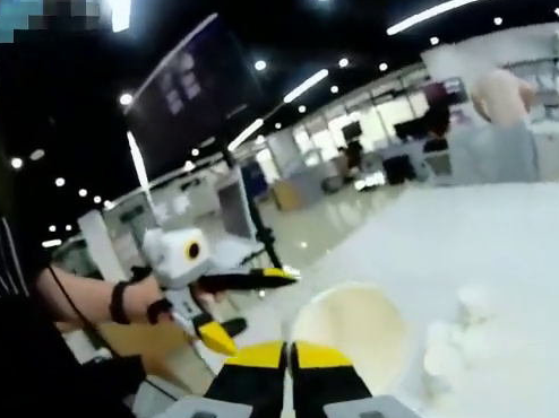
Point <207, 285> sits 1 ft from the camera.
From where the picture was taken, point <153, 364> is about 5 ft away.
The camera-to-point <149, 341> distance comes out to 5 ft.
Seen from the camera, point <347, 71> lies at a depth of 15 ft.
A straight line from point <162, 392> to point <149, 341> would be 6 ft long.
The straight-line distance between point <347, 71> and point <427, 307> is 18 ft.
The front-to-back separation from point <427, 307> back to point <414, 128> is 12 ft.
